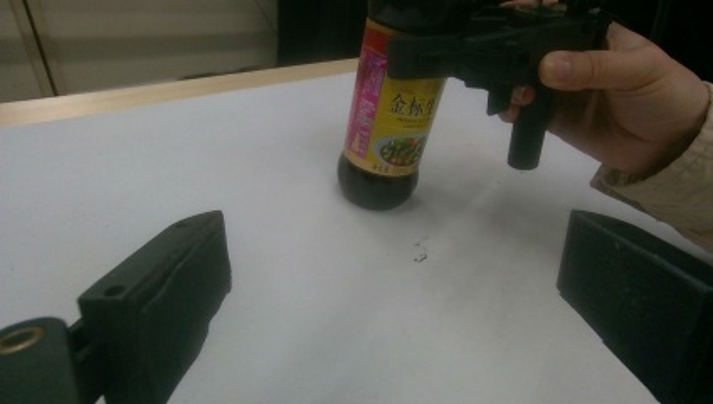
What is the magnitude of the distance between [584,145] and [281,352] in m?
0.245

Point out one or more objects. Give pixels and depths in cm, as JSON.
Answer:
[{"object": "bottle", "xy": [387, 118], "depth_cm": 24.1}]

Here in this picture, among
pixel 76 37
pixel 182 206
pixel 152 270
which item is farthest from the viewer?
pixel 76 37

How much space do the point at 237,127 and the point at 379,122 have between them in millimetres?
177

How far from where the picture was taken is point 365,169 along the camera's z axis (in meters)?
0.265

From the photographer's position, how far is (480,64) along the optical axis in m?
0.204

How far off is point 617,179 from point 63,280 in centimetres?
35.6

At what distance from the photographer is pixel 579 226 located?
0.088 metres

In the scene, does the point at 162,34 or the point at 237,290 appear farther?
the point at 162,34

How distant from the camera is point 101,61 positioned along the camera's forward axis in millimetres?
1267

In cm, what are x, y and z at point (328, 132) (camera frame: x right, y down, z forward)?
(-3.0, -7.4, 38.6)

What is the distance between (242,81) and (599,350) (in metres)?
0.499

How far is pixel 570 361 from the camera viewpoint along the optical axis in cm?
20.7

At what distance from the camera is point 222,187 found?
0.920 feet

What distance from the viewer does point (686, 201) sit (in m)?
0.233

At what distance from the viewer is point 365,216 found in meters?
0.283

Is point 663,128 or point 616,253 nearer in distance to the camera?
point 616,253

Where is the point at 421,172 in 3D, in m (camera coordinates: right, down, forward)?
(0.062, -0.029, 0.353)
